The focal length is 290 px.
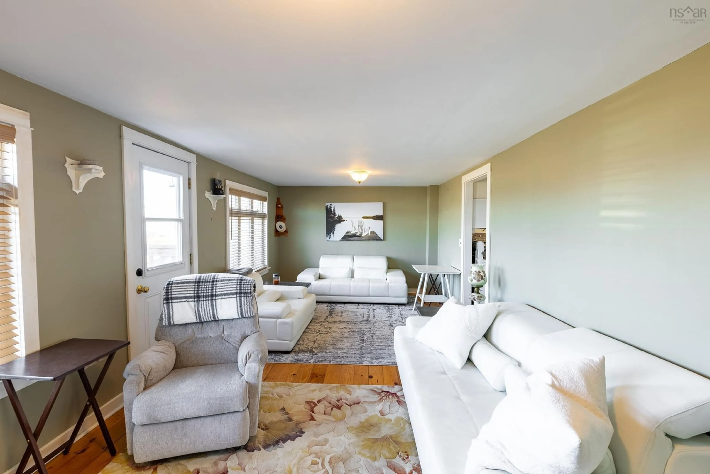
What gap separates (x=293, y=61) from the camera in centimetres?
142

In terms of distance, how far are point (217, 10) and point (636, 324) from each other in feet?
7.95

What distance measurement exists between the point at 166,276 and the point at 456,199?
4.14 m

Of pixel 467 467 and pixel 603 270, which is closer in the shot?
pixel 467 467

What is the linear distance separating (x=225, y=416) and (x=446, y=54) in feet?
7.75

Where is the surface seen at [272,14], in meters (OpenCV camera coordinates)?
(-0.31, -0.83, 1.09)

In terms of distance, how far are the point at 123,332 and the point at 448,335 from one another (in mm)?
2580

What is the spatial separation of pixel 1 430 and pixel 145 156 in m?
2.00

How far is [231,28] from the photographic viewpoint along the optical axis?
1172mm

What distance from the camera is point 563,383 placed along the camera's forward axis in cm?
119

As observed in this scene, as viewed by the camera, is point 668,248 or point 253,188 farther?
point 253,188

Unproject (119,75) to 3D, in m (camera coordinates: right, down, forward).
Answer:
(-1.27, -0.87, 1.58)

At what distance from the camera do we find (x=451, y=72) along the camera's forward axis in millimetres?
1513

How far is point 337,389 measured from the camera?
102 inches

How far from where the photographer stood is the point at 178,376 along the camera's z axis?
6.38ft

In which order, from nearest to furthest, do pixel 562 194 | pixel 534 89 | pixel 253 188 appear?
pixel 534 89 → pixel 562 194 → pixel 253 188

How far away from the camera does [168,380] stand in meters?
1.89

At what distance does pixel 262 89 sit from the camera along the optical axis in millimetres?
1729

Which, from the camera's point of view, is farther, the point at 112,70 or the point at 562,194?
the point at 562,194

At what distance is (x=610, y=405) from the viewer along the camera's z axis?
3.90 ft

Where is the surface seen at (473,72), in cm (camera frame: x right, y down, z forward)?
(61, -85, 151)

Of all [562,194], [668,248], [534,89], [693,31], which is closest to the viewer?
[693,31]

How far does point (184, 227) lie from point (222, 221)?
82 cm
